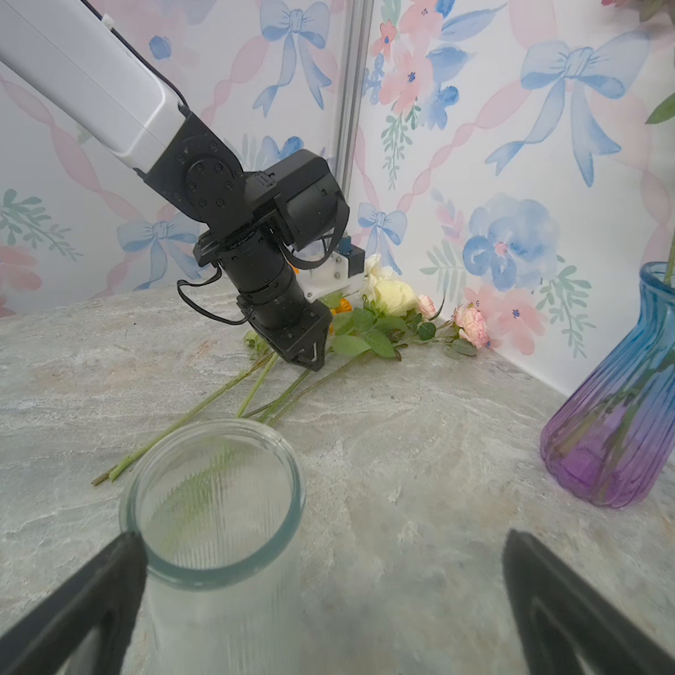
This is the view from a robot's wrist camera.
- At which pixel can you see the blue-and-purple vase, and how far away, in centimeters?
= [633, 431], 36.4 centimeters
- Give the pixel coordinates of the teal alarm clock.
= Can't see any teal alarm clock.
